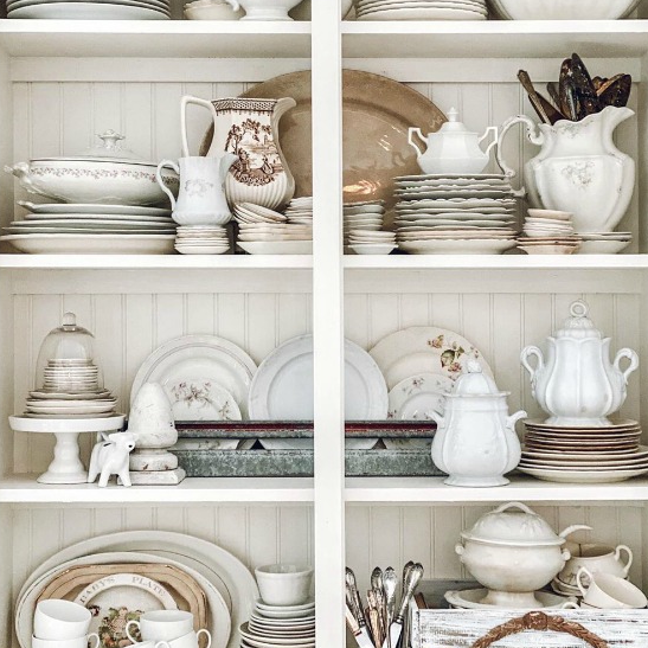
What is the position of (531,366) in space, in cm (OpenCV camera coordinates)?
(42, 9, 214)

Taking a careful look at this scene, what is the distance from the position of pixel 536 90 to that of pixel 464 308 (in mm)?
456

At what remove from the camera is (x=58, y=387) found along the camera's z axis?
6.34 ft

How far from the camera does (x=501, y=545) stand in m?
1.88

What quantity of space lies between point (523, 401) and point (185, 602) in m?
0.77

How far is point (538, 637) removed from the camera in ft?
6.04

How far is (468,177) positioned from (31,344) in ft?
3.00

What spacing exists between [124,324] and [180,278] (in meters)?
0.15

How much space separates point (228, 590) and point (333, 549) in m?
0.36

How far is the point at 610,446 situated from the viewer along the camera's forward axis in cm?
190

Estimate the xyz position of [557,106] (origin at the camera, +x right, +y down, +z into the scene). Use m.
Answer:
(0.45, -0.42, 2.05)

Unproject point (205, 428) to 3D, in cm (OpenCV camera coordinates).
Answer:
(-22, 20, 201)

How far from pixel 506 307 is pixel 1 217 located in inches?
39.0

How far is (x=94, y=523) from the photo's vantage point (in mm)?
2126

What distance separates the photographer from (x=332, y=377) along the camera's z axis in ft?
6.00

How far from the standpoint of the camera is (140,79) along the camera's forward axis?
2.12 metres

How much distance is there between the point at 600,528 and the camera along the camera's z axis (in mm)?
2134

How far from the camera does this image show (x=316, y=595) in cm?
183
